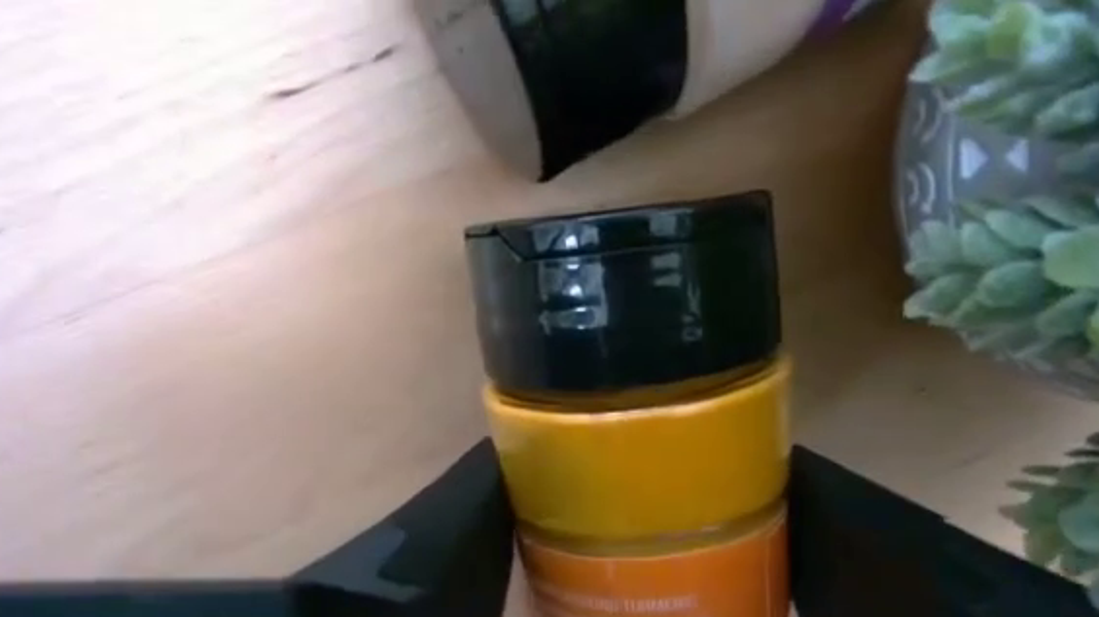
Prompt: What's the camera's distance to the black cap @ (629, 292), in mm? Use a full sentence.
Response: Measured from the camera, the black cap @ (629, 292) is 76 millimetres away.

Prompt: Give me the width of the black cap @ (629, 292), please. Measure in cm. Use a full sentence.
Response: The span of the black cap @ (629, 292) from edge to edge is 2.1 centimetres.

